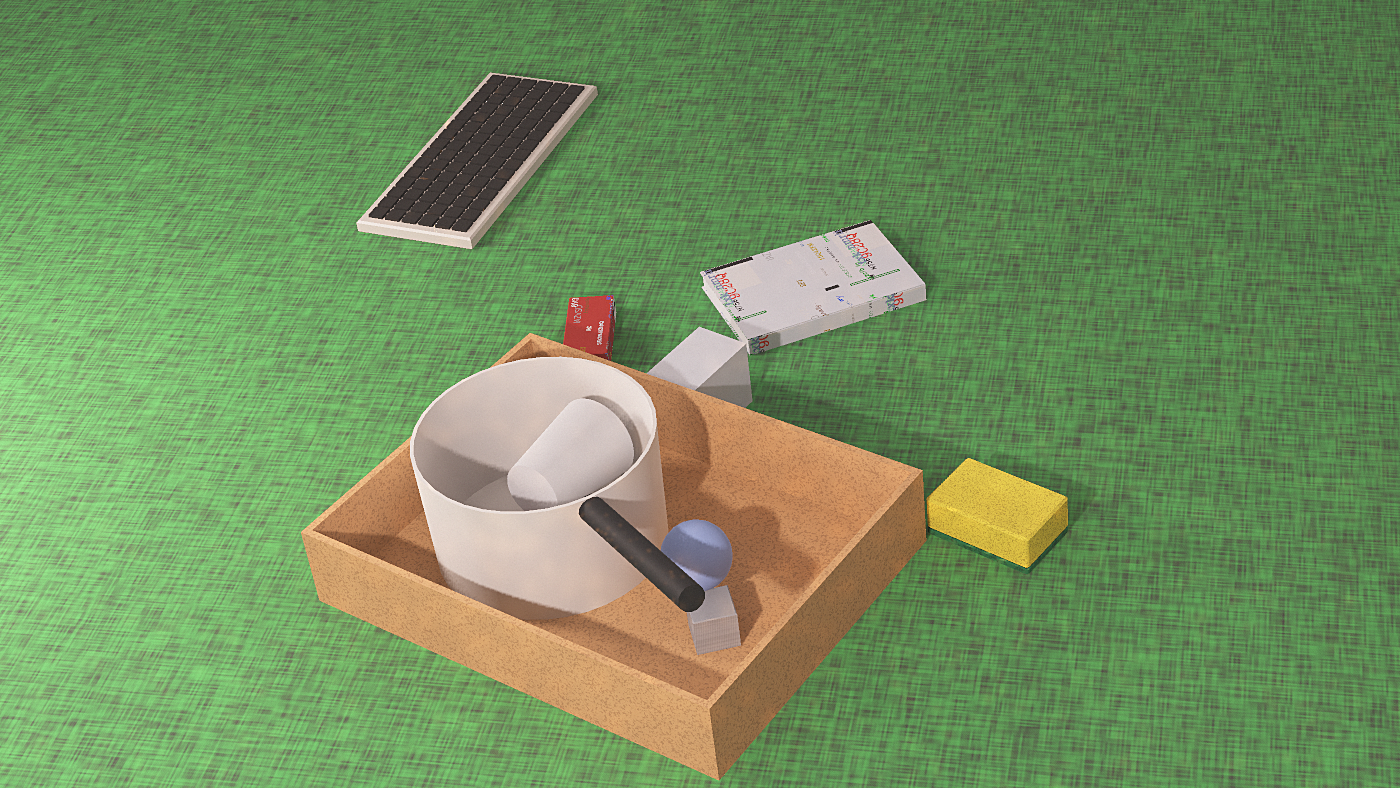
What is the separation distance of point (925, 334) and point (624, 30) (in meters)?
0.681

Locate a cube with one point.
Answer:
[715, 622]

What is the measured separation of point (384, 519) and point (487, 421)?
0.391 feet

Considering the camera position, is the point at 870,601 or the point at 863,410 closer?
the point at 870,601

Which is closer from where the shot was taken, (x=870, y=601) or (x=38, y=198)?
(x=870, y=601)

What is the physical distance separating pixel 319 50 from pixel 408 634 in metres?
1.007

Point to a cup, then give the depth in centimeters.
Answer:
(572, 457), 187.6 centimeters

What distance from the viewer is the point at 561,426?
6.224 ft

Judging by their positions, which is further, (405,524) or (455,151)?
(455,151)

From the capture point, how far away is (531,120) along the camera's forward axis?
2.443 meters

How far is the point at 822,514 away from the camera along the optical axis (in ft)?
6.308

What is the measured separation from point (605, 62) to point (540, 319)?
477 mm

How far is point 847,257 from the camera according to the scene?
2185 millimetres

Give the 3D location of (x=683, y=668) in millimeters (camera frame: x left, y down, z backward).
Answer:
(13, 213, -1797)

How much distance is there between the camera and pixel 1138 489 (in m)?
1.913

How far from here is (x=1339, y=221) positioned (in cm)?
218.3

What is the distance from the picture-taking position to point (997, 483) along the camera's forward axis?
1878mm

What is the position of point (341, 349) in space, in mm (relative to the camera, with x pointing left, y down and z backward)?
(337, -42, -2181)

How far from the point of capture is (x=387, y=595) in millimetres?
1836
